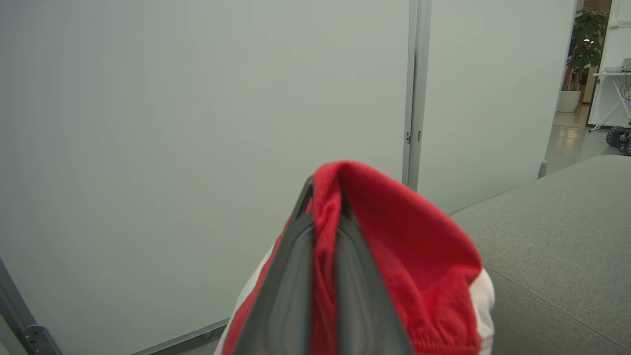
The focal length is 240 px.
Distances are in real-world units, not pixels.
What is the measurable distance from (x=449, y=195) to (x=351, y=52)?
67.2 centimetres

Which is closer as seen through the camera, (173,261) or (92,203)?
(92,203)

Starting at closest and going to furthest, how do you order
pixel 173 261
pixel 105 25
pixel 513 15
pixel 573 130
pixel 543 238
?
pixel 105 25, pixel 543 238, pixel 173 261, pixel 513 15, pixel 573 130

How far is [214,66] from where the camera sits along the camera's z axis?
1.516 feet

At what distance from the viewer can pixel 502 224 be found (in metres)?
0.490

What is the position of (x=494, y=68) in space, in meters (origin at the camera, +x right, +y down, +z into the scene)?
(0.643, -0.369, 0.848)

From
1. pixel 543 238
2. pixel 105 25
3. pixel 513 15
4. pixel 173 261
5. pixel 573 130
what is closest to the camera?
pixel 105 25

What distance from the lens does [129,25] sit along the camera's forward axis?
1.263ft

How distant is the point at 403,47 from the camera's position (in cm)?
65.8

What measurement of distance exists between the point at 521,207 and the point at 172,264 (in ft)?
2.624

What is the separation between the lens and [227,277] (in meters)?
0.600

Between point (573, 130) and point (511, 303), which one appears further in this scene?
point (573, 130)

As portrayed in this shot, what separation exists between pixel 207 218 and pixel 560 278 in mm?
655

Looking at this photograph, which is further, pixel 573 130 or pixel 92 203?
pixel 573 130

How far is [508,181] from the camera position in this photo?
1.116 metres

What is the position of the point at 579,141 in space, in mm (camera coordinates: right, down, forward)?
(2875, -318, 2488)

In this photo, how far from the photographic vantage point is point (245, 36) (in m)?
0.471

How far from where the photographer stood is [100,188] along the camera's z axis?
1.420 ft

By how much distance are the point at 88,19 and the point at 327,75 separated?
0.448m

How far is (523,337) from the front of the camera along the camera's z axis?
0.348 metres

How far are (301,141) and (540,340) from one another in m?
0.552

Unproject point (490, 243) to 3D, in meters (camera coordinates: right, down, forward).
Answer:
(0.333, 0.140, 0.452)

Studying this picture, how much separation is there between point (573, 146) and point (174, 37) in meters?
3.439
